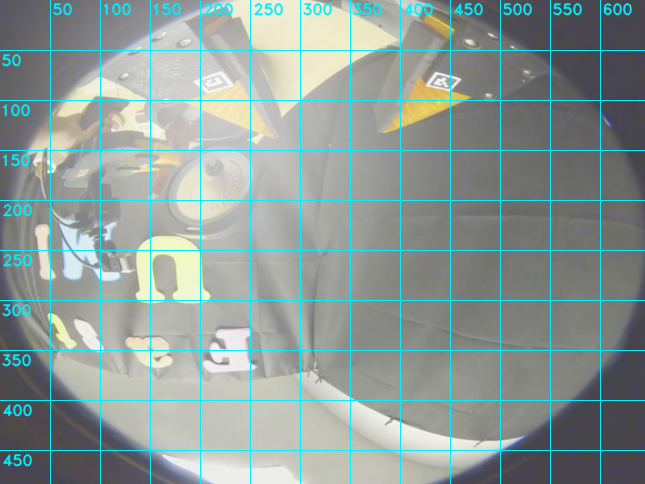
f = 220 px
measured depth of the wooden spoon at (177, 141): 29 centimetres
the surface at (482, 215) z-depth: 48 centimetres
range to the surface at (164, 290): 75 centimetres
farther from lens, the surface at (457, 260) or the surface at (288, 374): the surface at (288, 374)
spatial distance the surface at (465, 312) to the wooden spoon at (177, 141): 86 centimetres
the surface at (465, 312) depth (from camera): 51 centimetres
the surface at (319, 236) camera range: 107 centimetres
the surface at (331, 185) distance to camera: 96 centimetres
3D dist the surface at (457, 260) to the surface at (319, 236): 68 centimetres
